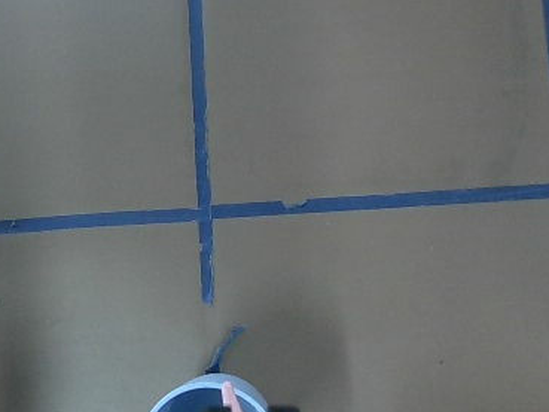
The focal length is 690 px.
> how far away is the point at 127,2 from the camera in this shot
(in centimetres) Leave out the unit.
49.7
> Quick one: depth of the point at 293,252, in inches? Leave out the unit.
18.9
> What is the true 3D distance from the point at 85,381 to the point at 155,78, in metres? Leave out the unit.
0.221
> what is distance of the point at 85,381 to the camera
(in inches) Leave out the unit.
18.7
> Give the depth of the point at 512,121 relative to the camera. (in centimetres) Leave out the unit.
48.6
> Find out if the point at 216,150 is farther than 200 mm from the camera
yes
